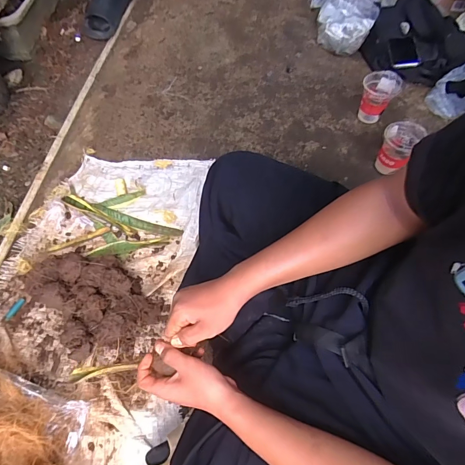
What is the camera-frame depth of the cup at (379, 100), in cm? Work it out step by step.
Edges: (395, 72), (358, 120)
Real size across the line of sight ≈ 16.1 cm
Size in pixels = √((395 - 358)² + (120 - 72)²) = 61 px
Focal length ≈ 350 px
Depth = focal length · real size / size in pixels = 350 · 16.1 / 61 = 92.4 cm
